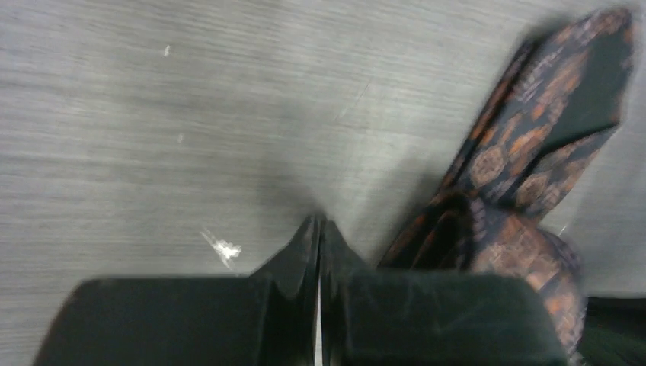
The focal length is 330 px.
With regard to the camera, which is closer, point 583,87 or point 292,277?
point 292,277

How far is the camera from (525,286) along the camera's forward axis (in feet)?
0.111

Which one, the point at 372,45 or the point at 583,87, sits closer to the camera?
the point at 372,45

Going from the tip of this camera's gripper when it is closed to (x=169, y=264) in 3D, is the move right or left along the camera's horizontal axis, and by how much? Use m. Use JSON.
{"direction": "left", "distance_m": 0.064}

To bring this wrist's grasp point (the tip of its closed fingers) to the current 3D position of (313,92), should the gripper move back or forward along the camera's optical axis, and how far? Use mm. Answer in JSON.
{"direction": "back", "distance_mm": 21}

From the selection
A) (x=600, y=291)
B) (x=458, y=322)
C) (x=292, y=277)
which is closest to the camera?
(x=458, y=322)

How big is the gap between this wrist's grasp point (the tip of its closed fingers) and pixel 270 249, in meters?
0.025

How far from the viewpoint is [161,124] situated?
0.119 meters

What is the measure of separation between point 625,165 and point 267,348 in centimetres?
23.7

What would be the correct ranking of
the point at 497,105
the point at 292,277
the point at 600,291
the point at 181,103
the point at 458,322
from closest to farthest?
1. the point at 458,322
2. the point at 292,277
3. the point at 181,103
4. the point at 497,105
5. the point at 600,291

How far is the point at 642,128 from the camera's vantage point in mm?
180

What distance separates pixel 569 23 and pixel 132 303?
19.0 centimetres

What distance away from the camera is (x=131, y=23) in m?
0.105

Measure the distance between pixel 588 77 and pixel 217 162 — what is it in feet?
0.552

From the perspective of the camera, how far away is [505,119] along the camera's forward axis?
0.146 metres

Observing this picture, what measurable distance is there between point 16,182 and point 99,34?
6.1 centimetres

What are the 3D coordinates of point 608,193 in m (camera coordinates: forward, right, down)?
(0.194, 0.171, 0.005)

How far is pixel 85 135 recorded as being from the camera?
0.115 meters

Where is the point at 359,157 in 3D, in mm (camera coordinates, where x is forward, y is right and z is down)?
(144, 16, -12)

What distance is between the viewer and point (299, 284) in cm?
7.3

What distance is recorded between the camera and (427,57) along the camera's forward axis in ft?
0.441

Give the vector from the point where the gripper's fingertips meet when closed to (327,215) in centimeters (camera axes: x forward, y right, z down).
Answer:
(0.2, 0.4, -0.4)

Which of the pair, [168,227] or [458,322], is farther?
[168,227]

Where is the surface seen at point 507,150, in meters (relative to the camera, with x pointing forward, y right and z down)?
(0.152, 0.086, -0.016)

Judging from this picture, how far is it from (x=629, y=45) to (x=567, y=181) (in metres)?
0.066

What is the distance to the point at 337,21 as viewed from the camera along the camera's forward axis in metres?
0.121

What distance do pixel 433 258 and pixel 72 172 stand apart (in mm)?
149
